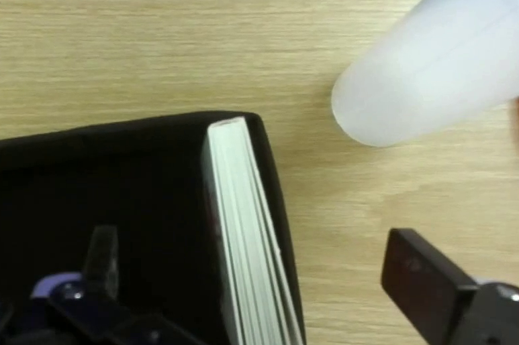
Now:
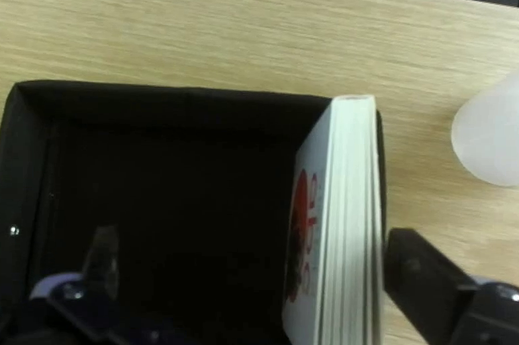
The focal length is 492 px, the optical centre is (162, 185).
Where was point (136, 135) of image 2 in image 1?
[45, 173]
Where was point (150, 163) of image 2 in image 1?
[65, 197]
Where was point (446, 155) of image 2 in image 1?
[332, 128]
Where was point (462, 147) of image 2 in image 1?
[343, 119]
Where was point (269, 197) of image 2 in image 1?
[184, 203]
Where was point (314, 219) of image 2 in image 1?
[219, 235]
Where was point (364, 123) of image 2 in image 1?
[240, 144]
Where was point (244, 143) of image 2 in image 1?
[150, 158]
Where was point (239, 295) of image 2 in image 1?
[178, 302]
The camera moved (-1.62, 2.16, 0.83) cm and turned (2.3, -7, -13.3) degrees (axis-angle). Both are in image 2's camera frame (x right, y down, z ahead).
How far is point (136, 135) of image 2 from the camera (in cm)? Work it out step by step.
In image 1: (45, 173)
Lens distortion: small
Corrected for the turn = (45, 173) rotated by (-2.3, 7, 13.3) degrees = (110, 173)
Parallax in y = 173 − 135 = 38 px
Pixels from centre = 173 − 185 = -12 px
Depth = (focal length × move down − pixels from centre × move ahead) ÷ parallax = (492 × 2.16 − (-12) × 0.83) ÷ 38 = (1062.72 − (-9.96)) ÷ 38 = 1072.68 ÷ 38 = 28.2 cm
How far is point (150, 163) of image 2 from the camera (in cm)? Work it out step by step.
In image 1: (65, 197)
Lens distortion: small
Corrected for the turn = (65, 197) rotated by (-2.3, 7, 13.3) degrees = (123, 201)
Parallax in y = 201 − 163 = 38 px
Pixels from centre = 201 − 185 = 16 px
Depth = (focal length × move down − pixels from centre × move ahead) ÷ parallax = (492 × 2.16 − 16 × 0.83) ÷ 38 = (1062.72 − 13.28) ÷ 38 = 1049.44 ÷ 38 = 27.6 cm
